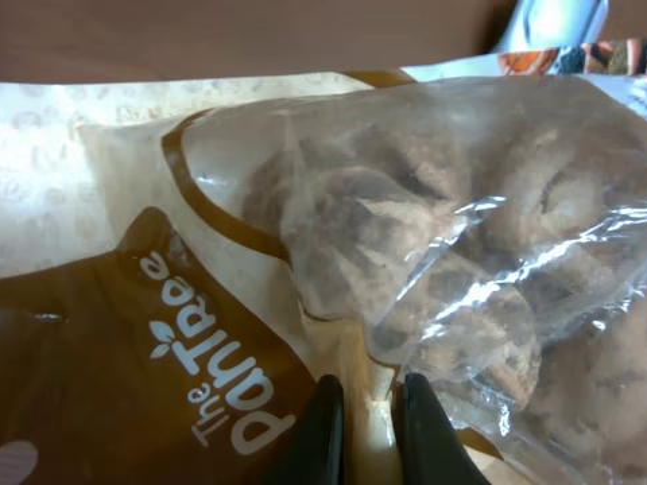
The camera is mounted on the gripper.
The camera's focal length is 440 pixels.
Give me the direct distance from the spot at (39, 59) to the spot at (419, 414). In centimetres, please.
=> Around 42.1 centimetres.
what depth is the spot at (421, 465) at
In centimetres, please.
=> The camera is 5.9 centimetres from the spot at (421, 465).
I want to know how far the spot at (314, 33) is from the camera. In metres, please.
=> Roughly 0.423 metres from the viewpoint.
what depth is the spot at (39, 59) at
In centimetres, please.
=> I'd say 37.0 centimetres.
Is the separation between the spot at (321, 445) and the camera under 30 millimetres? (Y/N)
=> N
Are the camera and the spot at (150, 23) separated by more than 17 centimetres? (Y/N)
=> Y
